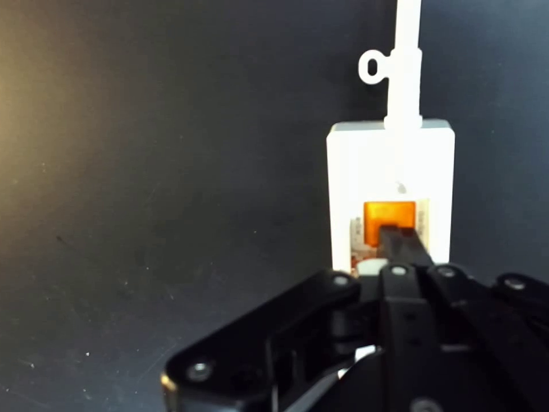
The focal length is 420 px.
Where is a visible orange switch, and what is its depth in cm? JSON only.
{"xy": [393, 213], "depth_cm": 17.3}
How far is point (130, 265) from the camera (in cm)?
24.6
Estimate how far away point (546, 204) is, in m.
0.201
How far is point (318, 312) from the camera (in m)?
0.107
